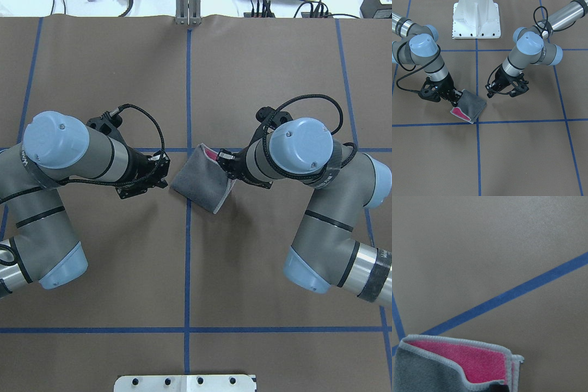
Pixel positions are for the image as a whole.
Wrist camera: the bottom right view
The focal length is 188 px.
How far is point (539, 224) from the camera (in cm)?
19.0
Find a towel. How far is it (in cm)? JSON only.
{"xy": [426, 372], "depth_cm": 18.6}
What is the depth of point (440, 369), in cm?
18.1
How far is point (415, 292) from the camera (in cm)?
22.5
